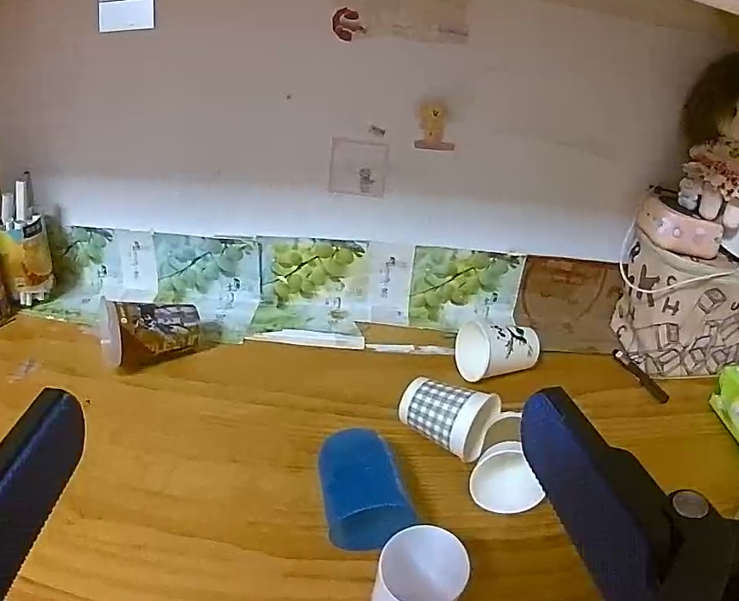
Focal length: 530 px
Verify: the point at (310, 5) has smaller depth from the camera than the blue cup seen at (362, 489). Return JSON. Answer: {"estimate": false}
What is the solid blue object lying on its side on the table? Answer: It is a blue cup.
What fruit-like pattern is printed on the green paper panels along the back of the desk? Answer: Bunches of green grapes
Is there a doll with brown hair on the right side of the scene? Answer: Yes, a brown-haired doll sits at the right.
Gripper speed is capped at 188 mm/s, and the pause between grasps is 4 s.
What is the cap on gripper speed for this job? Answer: 188 mm/s
